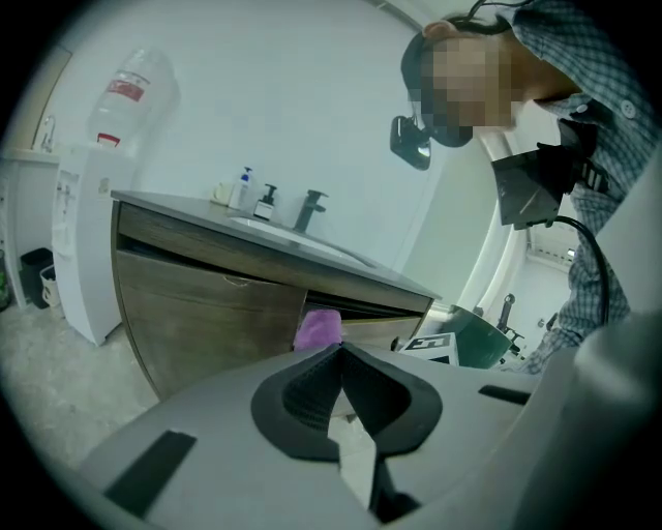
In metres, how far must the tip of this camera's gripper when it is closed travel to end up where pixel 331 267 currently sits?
0.164

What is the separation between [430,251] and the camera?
4.087ft

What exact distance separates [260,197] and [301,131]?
13.28 inches

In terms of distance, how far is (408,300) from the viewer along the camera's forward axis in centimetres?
37.7

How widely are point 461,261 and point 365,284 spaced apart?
6.182 ft

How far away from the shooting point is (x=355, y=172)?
0.680 meters

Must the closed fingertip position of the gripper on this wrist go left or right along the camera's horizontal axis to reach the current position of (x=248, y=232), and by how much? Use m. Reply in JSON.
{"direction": "left", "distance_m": 0.130}

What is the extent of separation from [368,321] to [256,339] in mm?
237

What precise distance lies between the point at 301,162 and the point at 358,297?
0.612 m

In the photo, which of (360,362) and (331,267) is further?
(331,267)

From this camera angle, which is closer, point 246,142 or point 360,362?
point 360,362

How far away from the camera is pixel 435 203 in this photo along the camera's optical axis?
1078 mm

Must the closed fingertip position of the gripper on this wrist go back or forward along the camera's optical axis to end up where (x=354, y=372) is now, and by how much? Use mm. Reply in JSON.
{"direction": "back", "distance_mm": 23}

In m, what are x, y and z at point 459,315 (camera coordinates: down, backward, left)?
(0.463, -1.189, -1.163)

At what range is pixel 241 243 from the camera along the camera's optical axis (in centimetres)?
20.3

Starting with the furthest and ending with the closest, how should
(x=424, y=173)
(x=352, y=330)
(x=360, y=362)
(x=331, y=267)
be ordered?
(x=424, y=173) → (x=352, y=330) → (x=331, y=267) → (x=360, y=362)

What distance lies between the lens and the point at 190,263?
0.189 m

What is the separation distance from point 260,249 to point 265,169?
539mm

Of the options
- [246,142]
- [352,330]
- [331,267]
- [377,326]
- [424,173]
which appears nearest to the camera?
[331,267]

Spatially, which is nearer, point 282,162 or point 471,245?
point 282,162

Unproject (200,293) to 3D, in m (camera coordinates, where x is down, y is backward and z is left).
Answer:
(0.045, -0.204, 0.216)

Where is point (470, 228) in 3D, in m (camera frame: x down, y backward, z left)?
(-0.416, -1.401, -1.513)

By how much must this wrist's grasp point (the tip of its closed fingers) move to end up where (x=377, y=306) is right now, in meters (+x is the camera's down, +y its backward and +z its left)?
(0.044, -0.243, -0.092)

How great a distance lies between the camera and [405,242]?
3.003ft

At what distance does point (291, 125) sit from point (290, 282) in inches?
27.10

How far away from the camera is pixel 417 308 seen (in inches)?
16.10

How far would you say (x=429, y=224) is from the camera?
3.700ft
